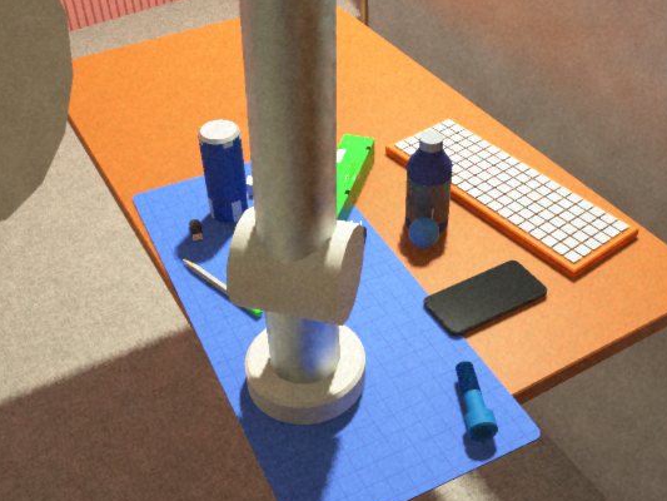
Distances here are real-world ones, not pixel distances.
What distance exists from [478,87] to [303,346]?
835 mm

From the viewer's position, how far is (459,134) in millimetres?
1201

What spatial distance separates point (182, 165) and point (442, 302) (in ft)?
1.534

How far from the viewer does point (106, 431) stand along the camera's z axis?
1722mm

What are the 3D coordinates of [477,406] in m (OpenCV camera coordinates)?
(0.145, 0.157, 0.804)

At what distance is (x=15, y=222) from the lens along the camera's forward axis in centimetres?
227.2

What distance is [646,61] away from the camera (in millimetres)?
1087

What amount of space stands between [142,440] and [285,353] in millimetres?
1017

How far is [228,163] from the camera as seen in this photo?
3.315 ft

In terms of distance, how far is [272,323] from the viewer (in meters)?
0.779

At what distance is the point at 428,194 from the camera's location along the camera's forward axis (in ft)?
3.305

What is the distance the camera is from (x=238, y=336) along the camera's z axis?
0.922 m

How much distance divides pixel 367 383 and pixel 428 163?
0.292 metres

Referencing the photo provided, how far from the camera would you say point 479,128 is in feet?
4.072

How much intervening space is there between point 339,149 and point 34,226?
140.6cm

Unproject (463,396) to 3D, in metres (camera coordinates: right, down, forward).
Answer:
(0.135, 0.151, 0.824)

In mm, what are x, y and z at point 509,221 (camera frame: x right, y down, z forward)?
(232, -39, 1042)
